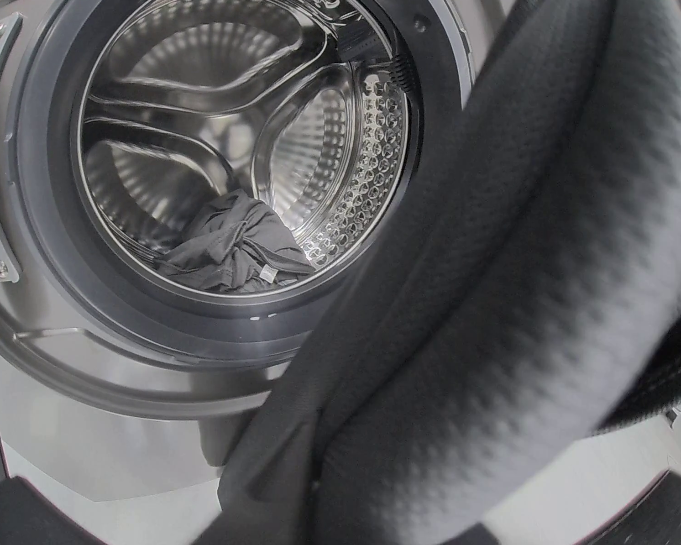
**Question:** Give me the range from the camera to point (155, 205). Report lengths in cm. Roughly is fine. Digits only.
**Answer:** 31

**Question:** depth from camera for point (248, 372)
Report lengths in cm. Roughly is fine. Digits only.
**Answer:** 19

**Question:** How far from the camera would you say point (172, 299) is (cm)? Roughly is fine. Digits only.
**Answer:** 17

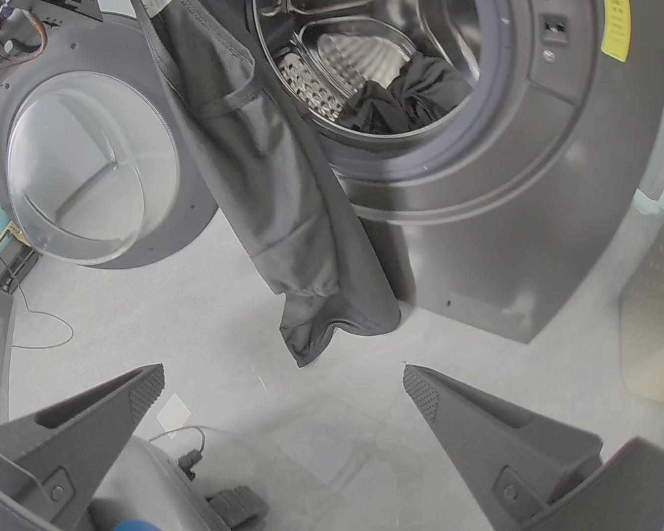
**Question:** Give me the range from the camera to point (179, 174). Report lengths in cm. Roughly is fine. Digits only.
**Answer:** 33

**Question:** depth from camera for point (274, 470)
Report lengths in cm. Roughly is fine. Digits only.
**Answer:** 39

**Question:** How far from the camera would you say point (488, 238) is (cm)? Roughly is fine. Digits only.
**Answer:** 28

